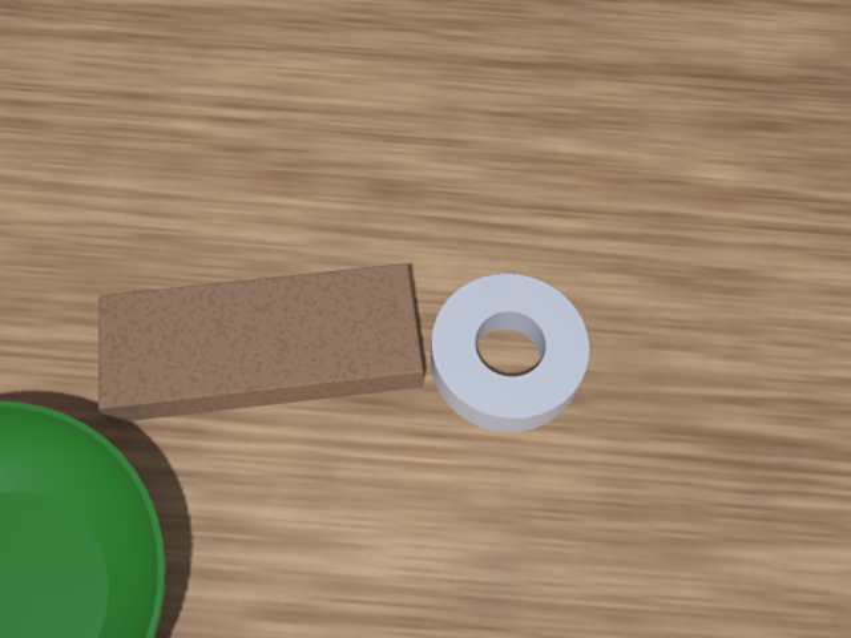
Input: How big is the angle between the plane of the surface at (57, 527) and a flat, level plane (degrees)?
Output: 0°.
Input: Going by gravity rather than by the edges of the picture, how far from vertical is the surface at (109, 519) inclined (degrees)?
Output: 56°.
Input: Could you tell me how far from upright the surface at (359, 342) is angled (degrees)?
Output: 90°.
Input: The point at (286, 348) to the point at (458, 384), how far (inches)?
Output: 3.0 inches.
